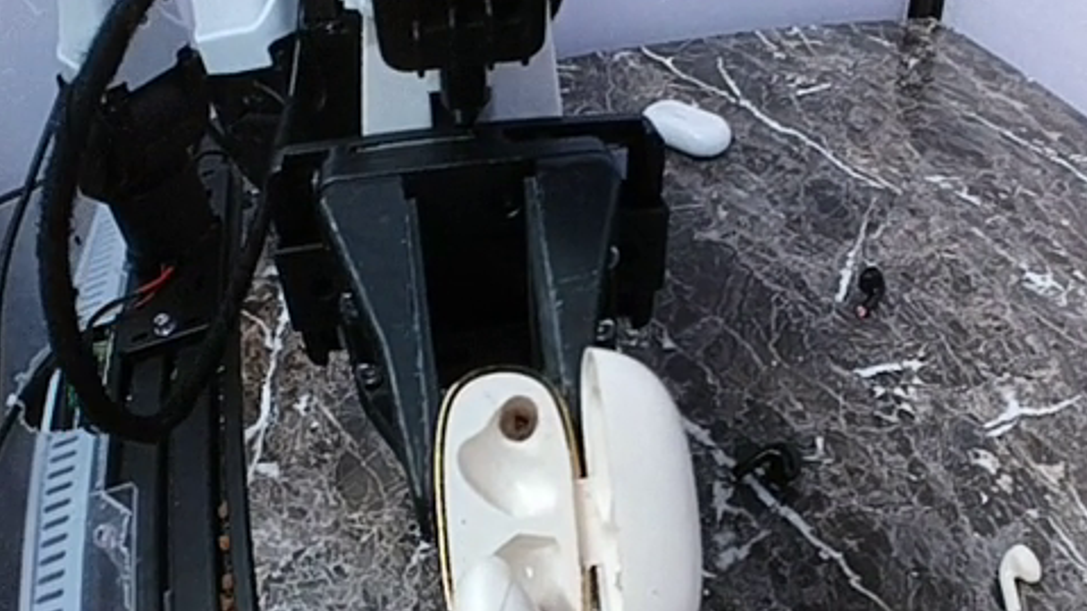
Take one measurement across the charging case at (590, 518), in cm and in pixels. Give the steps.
Physical size ≈ 4.2 cm
Opposite edges: (438, 524), (697, 514)
Apparent size = sqrt((697 - 438)^2 + (524 - 514)^2) = 259 px
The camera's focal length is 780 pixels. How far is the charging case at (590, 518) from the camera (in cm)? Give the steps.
Depth = focal length * physical size / apparent size = 780 * 4.2 / 259 = 12.6 cm
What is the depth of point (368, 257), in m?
0.154
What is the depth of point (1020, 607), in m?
0.287
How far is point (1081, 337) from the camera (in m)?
0.394
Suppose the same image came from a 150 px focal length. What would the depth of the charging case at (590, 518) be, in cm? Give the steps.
Depth = focal length * physical size / apparent size = 150 * 4.2 / 259 = 2.4 cm
